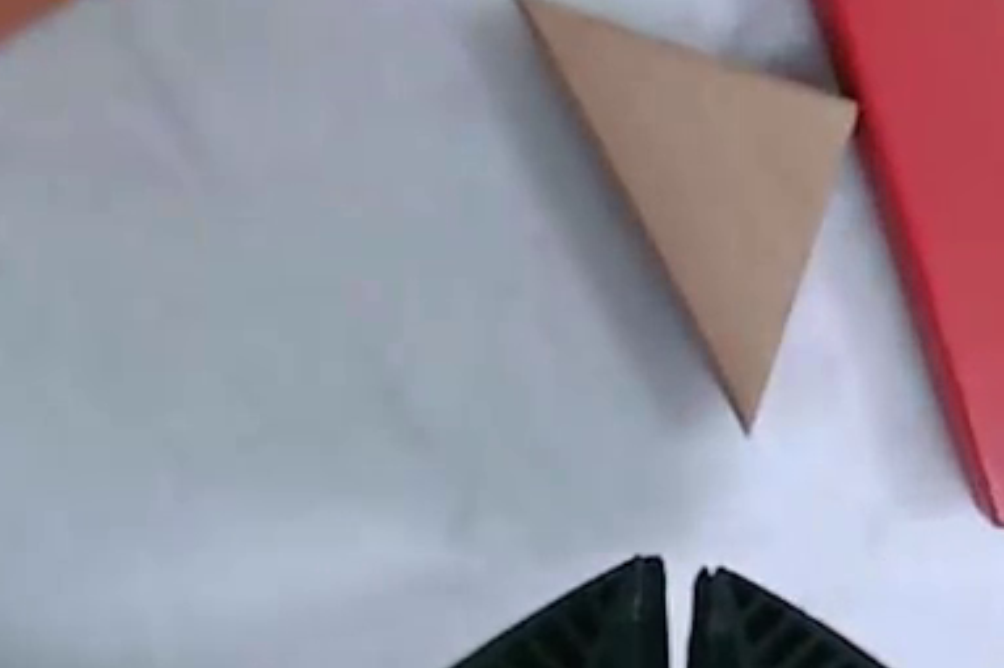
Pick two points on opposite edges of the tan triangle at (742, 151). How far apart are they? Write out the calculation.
True size ≈ 2.3 cm
Opposite edges: (632, 211), (845, 97)
Size in the image = √((845 − 632)² + (211 − 97)²) = 242 px
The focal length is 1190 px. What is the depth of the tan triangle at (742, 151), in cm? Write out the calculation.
Depth = focal length × true size ÷ size in the image = 1190 × 2.3 ÷ 242 = 11.3 cm
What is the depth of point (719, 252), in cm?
11.7
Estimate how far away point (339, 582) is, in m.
0.132
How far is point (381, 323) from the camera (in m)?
0.125
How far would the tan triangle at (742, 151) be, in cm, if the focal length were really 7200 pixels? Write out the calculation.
Depth = focal length × true size ÷ size in the image = 7200 × 2.3 ÷ 242 = 68.4 cm
